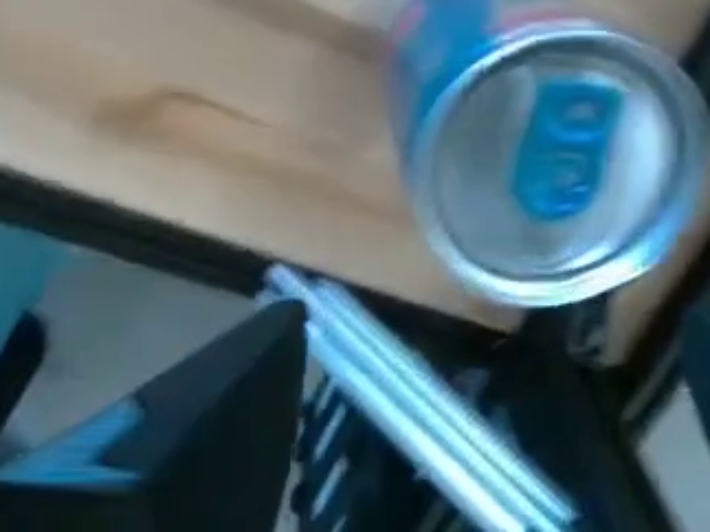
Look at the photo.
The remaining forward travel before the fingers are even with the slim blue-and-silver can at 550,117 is 2.4 centimeters.
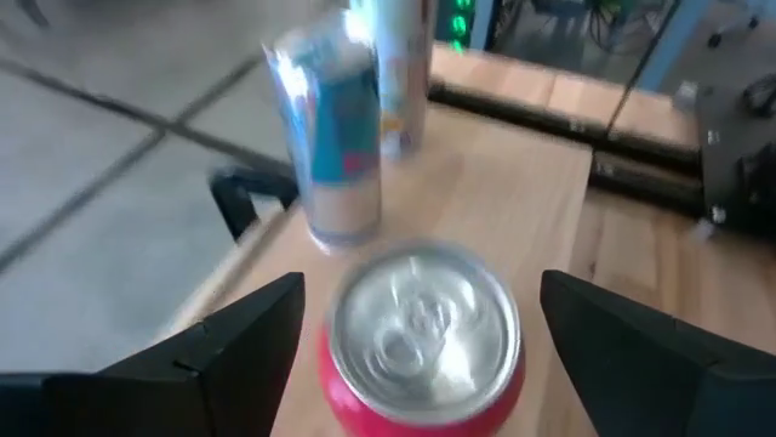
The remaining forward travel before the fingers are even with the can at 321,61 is 8.0 centimeters.
